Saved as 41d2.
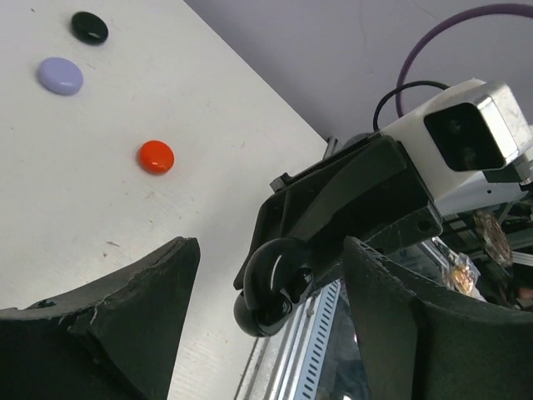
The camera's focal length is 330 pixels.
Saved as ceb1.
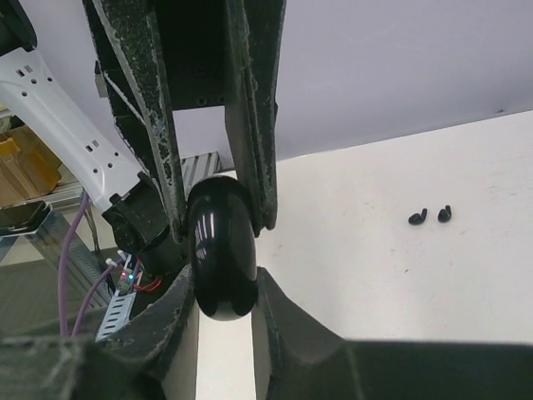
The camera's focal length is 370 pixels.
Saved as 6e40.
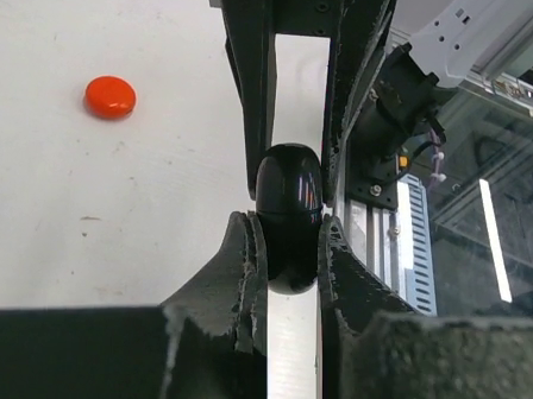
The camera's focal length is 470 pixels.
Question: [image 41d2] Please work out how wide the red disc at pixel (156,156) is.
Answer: 1.9 inches

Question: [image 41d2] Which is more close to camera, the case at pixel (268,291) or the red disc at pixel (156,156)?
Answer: the case

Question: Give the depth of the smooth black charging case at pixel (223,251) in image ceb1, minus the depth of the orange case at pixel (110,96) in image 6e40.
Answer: -14.2 inches

